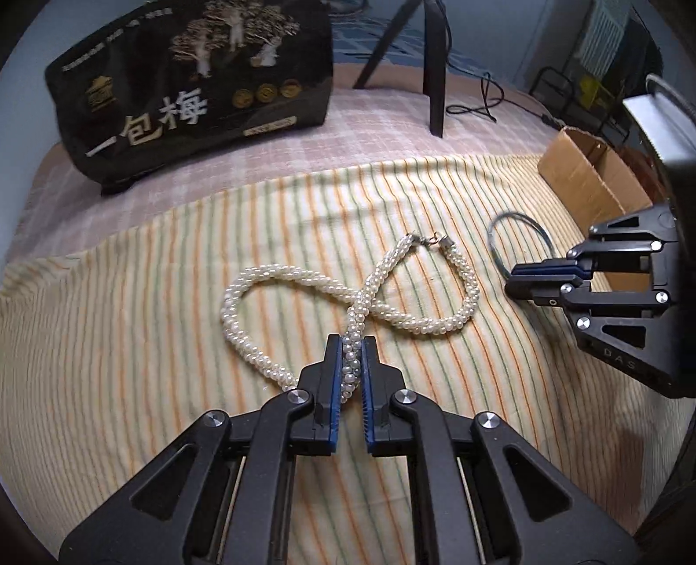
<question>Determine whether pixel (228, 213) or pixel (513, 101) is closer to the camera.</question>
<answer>Pixel (228, 213)</answer>
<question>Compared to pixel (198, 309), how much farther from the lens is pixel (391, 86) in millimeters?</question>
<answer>160 mm</answer>
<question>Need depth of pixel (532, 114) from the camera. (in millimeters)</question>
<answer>339 mm</answer>
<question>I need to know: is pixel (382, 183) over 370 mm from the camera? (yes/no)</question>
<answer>No</answer>
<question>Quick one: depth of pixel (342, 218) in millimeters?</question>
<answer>166 mm</answer>
